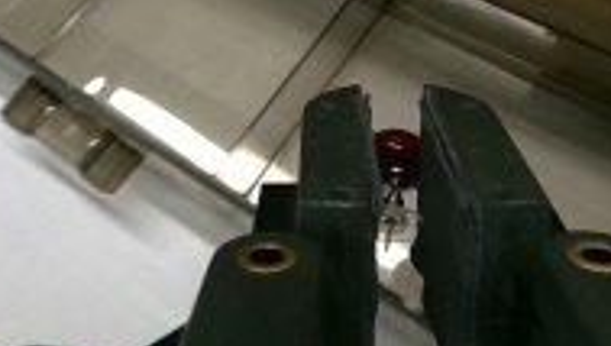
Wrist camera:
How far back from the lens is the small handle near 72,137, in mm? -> The depth is 152 mm.
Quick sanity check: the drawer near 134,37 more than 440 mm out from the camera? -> Nope
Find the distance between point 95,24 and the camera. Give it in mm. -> It's about 185 mm away.
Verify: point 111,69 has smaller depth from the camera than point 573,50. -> Nope
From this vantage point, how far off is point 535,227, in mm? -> That's 74 mm.
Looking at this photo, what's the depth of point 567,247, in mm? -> Close to 71 mm.
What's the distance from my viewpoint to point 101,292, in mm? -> Approximately 155 mm.
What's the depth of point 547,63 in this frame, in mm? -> I'd say 155 mm.
